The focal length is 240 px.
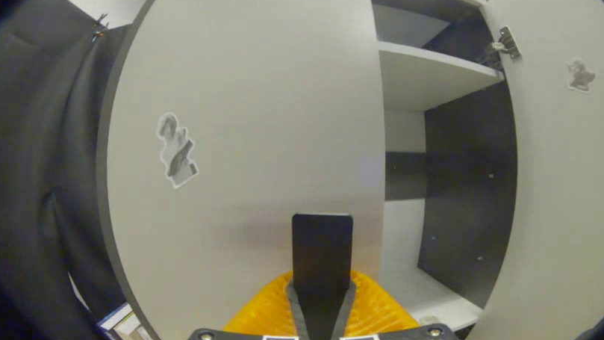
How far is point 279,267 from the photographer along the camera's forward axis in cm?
17.8

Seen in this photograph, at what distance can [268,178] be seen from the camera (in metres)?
0.178

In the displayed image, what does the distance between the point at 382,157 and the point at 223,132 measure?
0.418 feet

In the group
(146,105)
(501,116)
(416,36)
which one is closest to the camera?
(146,105)

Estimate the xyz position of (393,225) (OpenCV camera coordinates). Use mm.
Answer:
(213, 150, 522)

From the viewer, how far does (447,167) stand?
1.467 feet

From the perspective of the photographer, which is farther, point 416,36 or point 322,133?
point 416,36

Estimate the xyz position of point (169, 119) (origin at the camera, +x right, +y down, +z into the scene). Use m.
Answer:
(-0.111, -0.046, 0.174)

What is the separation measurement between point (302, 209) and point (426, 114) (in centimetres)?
49.0

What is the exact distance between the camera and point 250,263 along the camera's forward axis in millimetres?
177

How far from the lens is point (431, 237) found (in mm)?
493

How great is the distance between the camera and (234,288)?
0.577ft

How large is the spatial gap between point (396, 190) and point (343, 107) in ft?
1.312

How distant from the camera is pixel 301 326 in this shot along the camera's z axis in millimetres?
84

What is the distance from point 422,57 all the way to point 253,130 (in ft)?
0.770

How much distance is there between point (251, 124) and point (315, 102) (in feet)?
0.175

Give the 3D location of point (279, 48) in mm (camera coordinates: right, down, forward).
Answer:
(-21, -117, 179)

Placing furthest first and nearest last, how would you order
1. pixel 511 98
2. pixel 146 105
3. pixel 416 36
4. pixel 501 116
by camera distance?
pixel 416 36, pixel 501 116, pixel 511 98, pixel 146 105

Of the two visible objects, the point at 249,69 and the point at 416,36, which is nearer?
the point at 249,69

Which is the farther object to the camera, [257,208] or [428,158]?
[428,158]

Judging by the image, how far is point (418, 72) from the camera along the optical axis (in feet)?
0.951

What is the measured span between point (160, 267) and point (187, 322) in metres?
0.074

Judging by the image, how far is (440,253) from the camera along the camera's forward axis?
45.5 cm
